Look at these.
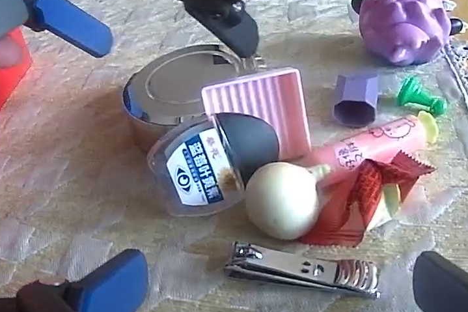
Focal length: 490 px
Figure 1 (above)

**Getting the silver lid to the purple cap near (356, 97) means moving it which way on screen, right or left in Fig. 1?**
right

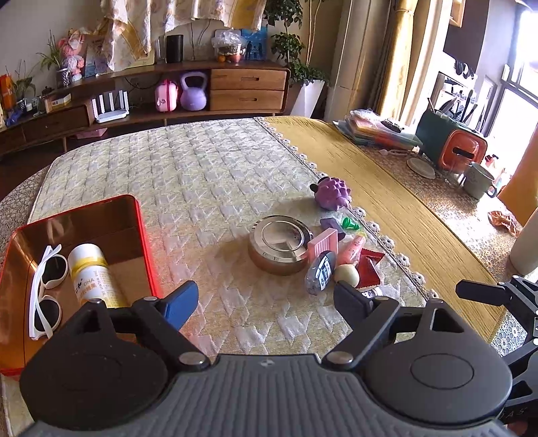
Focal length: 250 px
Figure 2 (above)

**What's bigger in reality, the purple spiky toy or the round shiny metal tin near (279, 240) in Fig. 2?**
round shiny metal tin

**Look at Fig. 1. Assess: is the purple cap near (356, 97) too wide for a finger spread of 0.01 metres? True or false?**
True.

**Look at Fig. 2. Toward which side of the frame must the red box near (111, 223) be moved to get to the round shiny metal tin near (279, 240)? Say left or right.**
right

